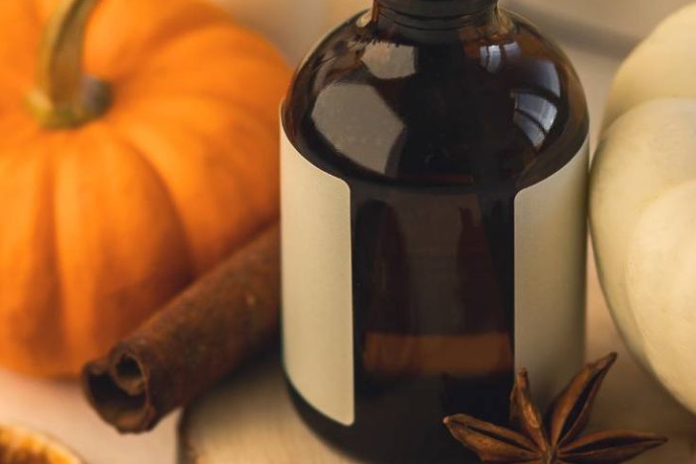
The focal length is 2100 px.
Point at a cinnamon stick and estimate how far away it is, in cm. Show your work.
Location: (191, 341)
Edge pixels: (100, 416), (279, 268)
Apparent size = √((279 − 100)² + (416 − 268)²) = 232 px
Actual size ≈ 3.9 cm
Depth = focal length × actual size / apparent size = 2100 × 3.9 / 232 = 35.3 cm
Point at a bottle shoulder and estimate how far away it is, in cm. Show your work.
Location: (436, 106)
Edge pixels: (285, 103), (584, 106)
Apparent size = √((584 − 285)² + (106 − 103)²) = 299 px
Actual size ≈ 4.5 cm
Depth = focal length × actual size / apparent size = 2100 × 4.5 / 299 = 31.6 cm
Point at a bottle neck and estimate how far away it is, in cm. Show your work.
Location: (434, 23)
Edge pixels: (373, 19), (500, 21)
Apparent size = √((500 − 373)² + (21 − 19)²) = 127 px
Actual size ≈ 1.9 cm
Depth = focal length × actual size / apparent size = 2100 × 1.9 / 127 = 31.4 cm
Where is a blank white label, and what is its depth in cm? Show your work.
Location: (317, 284)
Edge pixels: (283, 134), (329, 417)
Apparent size = √((329 − 283)² + (417 − 134)²) = 287 px
Actual size ≈ 4.5 cm
Depth = focal length × actual size / apparent size = 2100 × 4.5 / 287 = 32.9 cm
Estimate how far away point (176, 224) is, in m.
0.368
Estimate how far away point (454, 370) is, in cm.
32.9
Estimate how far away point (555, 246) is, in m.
0.326
